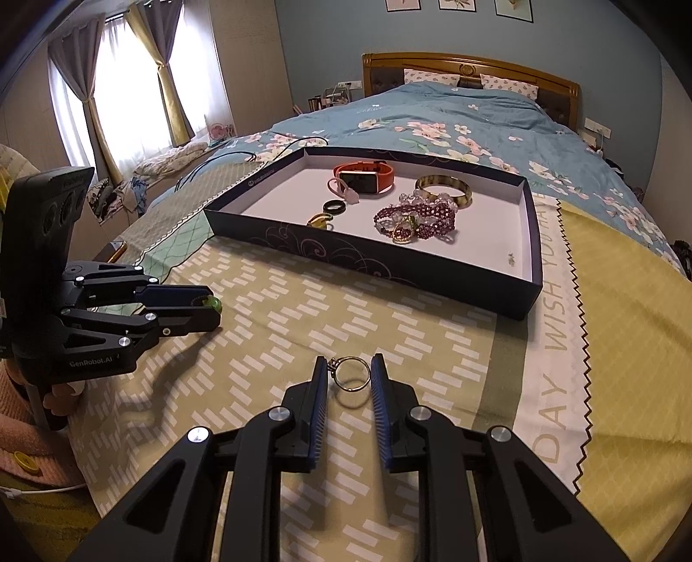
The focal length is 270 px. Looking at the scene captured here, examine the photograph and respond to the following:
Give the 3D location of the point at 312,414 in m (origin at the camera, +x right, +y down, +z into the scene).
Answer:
(-0.012, 0.039, 0.084)

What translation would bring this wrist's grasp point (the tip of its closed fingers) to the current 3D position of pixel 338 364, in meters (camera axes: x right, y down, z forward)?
(-0.006, -0.001, 0.013)

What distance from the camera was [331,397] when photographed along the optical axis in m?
0.130

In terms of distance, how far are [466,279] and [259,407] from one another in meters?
0.138

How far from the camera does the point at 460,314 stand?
15.6cm

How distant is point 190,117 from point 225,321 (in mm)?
2796

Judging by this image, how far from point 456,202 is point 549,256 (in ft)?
0.344

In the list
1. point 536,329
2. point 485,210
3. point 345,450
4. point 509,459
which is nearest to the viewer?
point 509,459

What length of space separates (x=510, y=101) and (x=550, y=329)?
186.0 centimetres

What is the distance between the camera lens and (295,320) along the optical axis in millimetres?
168

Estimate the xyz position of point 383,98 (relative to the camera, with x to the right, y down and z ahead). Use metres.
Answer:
(0.228, -1.275, 1.325)

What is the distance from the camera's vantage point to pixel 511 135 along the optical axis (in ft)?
2.517

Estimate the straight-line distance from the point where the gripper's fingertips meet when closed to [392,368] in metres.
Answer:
0.024

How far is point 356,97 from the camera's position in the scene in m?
1.987

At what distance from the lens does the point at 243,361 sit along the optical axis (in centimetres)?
15.1

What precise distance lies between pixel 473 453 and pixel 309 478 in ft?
0.255

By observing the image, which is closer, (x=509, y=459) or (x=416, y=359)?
(x=509, y=459)

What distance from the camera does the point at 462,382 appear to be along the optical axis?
0.126 meters

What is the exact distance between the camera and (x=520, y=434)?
0.100 m

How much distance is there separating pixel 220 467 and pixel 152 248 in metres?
0.310

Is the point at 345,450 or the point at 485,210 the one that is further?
the point at 485,210

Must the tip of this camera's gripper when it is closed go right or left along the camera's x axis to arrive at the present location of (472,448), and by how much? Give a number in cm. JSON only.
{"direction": "right", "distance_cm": 3.7}

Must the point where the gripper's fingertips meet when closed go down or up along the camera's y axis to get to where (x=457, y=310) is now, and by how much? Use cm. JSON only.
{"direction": "up", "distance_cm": 2.9}

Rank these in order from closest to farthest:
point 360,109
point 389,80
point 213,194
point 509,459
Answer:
1. point 509,459
2. point 213,194
3. point 360,109
4. point 389,80

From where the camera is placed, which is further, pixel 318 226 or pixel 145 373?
pixel 318 226

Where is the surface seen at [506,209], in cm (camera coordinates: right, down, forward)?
(16.8, -9.5, 23.3)

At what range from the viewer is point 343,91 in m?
1.966
